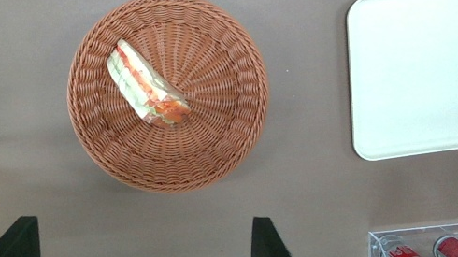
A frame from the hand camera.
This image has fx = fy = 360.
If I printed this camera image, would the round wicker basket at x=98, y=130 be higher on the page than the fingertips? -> yes
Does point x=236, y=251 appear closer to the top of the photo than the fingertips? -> no
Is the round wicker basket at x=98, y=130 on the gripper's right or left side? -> left
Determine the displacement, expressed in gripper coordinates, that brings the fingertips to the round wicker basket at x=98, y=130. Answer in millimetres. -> left 106 millimetres, then down 51 millimetres, then forward 401 millimetres
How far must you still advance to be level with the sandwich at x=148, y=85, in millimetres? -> 335 millimetres
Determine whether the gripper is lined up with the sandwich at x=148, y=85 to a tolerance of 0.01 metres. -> no
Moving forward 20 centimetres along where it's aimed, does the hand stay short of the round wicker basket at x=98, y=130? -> yes
